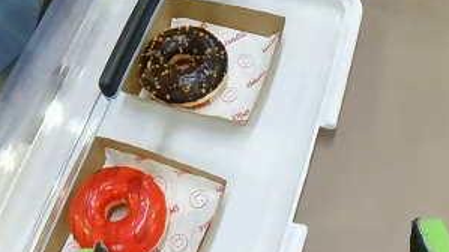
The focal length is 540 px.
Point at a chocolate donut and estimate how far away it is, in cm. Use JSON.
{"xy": [185, 59], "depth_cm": 55.9}
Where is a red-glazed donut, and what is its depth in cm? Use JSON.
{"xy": [131, 236], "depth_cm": 46.0}
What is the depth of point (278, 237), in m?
0.47
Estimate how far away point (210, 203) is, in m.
0.49
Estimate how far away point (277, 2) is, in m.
0.60
